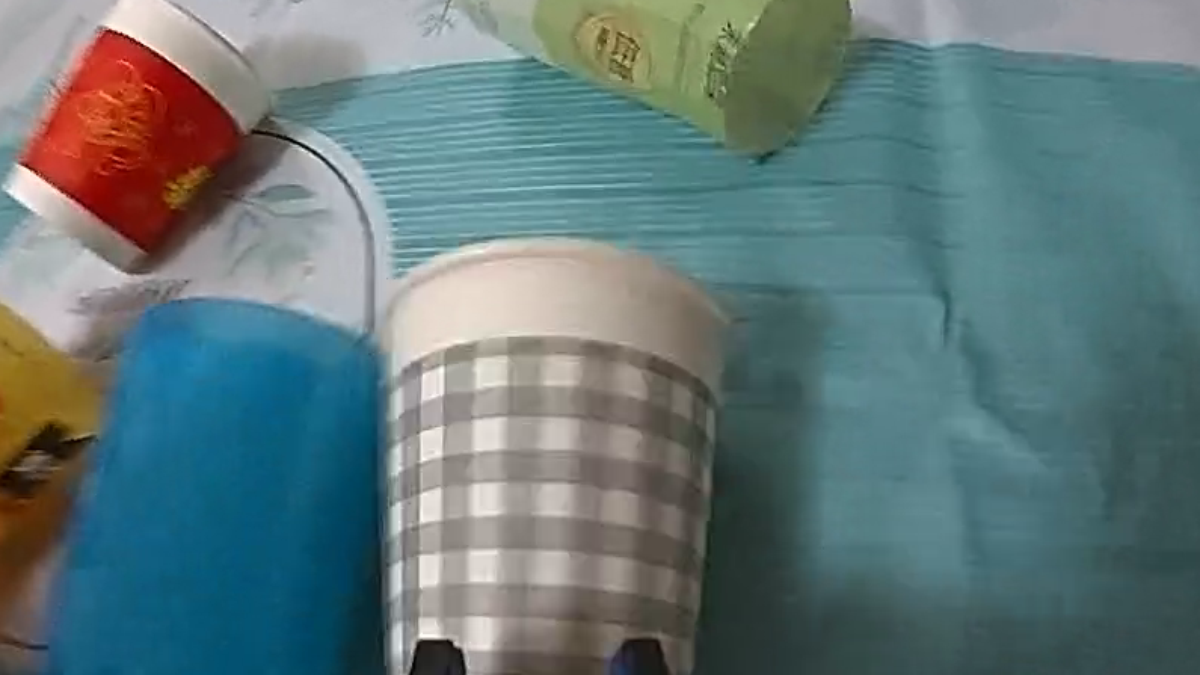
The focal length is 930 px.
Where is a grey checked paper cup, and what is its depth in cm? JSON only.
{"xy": [551, 486], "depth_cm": 14.7}
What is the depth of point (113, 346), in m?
0.279
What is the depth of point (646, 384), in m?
0.153
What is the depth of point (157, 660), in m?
0.165
